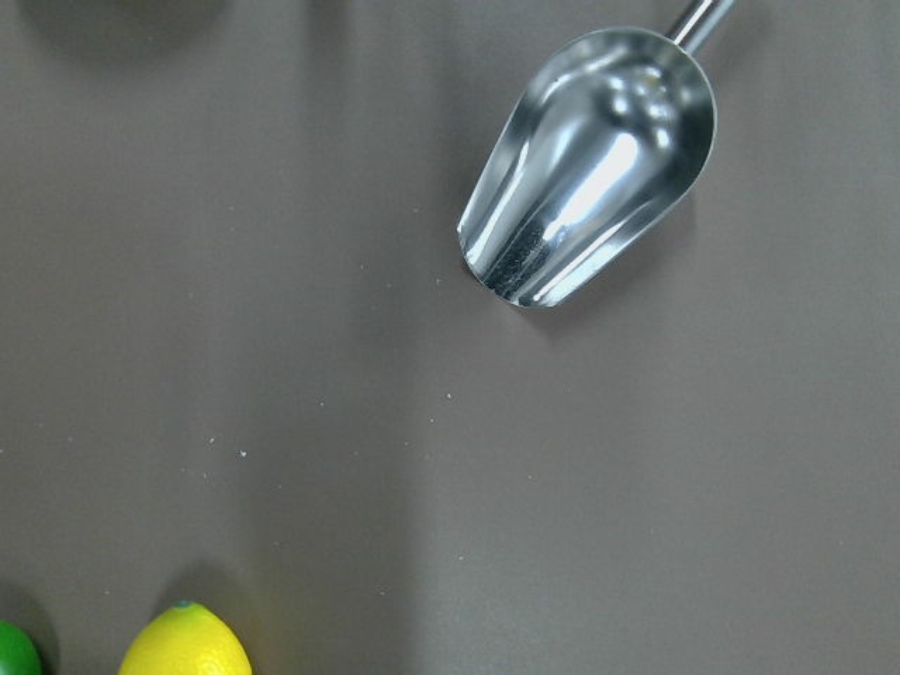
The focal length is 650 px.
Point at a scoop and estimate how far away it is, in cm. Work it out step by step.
Position in the image: (608, 134)
Opposite edges: (472, 271), (708, 35)
Span in the image = √((708 − 472)² + (271 − 35)²) = 334 px
Actual span ≈ 16.5 cm
Distance = focal length × actual span ÷ span in the image = 650 × 16.5 ÷ 334 = 32.1 cm
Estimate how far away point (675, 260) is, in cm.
35.3
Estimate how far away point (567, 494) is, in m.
0.35
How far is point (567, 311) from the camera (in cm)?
35.5
